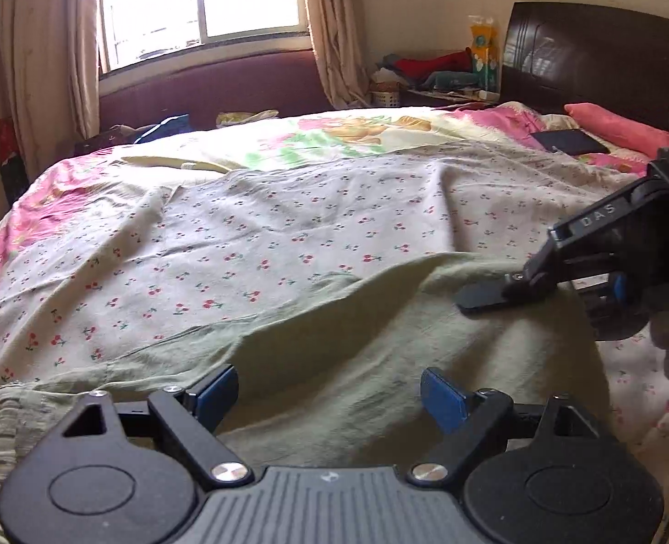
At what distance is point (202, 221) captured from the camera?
0.42 m

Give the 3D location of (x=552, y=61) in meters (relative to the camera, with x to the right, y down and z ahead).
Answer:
(0.906, -0.892, 1.003)

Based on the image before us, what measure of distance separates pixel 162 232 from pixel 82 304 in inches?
6.09

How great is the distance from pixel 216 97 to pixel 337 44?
2.614ft

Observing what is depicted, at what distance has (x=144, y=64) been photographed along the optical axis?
5.213ft

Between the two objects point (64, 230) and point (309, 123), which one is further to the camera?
point (309, 123)

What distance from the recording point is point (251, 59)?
174.0cm

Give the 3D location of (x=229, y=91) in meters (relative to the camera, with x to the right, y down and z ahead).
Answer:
(-0.618, -1.088, 1.775)

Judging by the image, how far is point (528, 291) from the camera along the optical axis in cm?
16.7

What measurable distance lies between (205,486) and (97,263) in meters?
0.34

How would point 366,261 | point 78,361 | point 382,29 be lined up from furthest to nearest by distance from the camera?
point 382,29 → point 366,261 → point 78,361

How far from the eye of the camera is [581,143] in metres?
0.73

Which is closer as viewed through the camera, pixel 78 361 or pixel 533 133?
pixel 78 361

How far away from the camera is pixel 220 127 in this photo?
5.661ft

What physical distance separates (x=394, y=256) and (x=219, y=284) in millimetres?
172

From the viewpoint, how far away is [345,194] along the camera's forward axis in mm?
454

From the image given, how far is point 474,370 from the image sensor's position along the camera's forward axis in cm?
15.4
